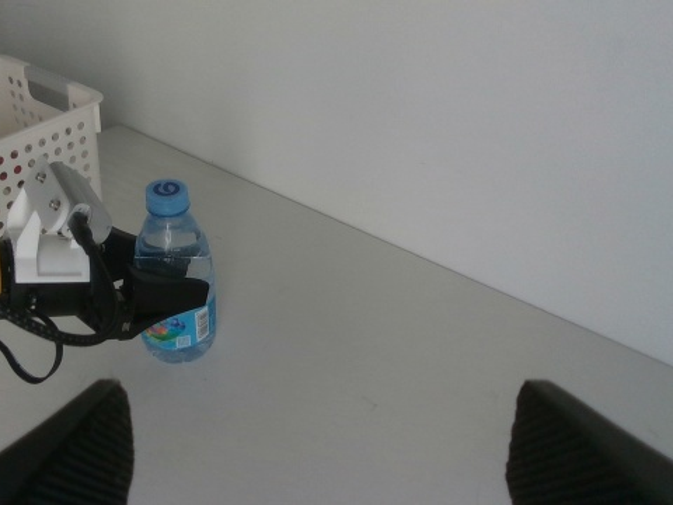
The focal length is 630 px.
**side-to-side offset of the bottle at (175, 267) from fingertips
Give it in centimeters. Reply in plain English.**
Taken left-right from the claw, the bottle at (175, 267) is located 9.8 cm left.

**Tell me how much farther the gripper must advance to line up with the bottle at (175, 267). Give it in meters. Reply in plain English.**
Along the gripper's pointing direction, the bottle at (175, 267) lies ahead of the fingertips by 0.360 m.

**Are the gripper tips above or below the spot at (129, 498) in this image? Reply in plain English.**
The gripper tips appear above the spot at (129, 498) in the image.

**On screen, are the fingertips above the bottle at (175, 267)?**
No.

